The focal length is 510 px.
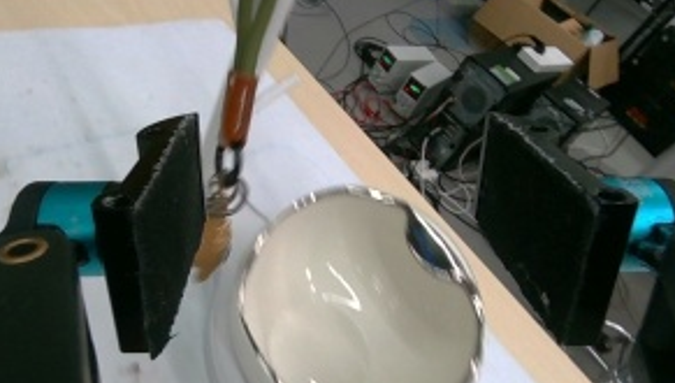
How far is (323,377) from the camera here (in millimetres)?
307

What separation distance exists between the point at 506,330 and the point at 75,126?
377 millimetres

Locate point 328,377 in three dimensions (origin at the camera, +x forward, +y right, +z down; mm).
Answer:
(308, -6, 112)

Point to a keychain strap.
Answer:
(240, 98)

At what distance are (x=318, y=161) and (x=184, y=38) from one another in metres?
0.19

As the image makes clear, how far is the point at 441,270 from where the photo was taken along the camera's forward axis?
0.866ft

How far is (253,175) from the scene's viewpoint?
40.6 cm

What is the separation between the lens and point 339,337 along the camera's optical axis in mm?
323

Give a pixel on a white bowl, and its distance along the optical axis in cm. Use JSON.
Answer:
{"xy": [356, 307], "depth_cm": 33.0}

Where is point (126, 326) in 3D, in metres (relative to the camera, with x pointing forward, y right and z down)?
(0.076, -0.033, 0.021)

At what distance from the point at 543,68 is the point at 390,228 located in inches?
57.27

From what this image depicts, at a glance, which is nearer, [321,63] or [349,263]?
[349,263]

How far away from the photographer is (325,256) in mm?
315

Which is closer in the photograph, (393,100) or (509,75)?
(509,75)

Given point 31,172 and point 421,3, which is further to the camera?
point 421,3

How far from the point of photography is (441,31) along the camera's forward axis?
2.33 m

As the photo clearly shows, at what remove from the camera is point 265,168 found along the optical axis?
41.7cm

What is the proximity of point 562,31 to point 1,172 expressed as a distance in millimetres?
2267

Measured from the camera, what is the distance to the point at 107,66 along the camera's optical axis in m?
0.41
